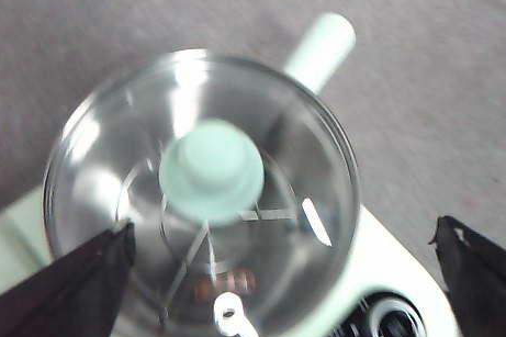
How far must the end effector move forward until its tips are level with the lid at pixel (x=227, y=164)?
9.6 cm

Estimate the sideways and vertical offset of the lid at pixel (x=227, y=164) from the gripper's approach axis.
left 2.7 cm; down 2.8 cm

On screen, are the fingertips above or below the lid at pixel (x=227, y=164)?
below

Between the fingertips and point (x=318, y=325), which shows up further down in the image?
point (x=318, y=325)

